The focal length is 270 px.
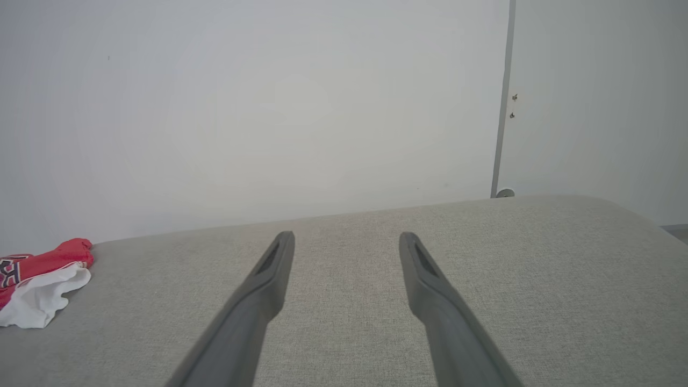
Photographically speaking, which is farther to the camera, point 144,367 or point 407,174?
point 407,174

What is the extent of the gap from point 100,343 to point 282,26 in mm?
539

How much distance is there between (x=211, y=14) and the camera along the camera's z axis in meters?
0.481

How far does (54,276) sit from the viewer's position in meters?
0.383

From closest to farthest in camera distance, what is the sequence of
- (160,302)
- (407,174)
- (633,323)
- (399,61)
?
(633,323) < (160,302) < (399,61) < (407,174)

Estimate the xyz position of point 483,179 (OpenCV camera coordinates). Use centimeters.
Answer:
(31.1, -2.9, 59.5)

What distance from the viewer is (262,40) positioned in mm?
497

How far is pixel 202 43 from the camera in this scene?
0.503 metres

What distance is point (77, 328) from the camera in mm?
311

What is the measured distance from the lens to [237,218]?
673mm

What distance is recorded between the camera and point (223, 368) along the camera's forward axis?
61 mm

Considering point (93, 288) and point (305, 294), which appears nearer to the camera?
point (305, 294)

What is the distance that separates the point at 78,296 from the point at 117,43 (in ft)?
1.549

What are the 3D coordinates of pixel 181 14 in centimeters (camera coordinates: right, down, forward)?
(-30.1, -33.2, 48.2)

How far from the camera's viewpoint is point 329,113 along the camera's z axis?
55.1 cm

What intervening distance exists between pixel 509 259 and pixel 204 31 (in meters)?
0.621

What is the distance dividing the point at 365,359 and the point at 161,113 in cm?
61.8

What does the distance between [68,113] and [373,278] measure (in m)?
0.761

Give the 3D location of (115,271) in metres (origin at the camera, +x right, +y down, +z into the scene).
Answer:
(-0.368, 0.127, 0.418)

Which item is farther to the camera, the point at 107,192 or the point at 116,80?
the point at 107,192

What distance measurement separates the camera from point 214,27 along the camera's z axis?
1.607ft

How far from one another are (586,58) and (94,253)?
106.5 cm

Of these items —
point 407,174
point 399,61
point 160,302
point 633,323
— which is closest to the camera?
point 633,323
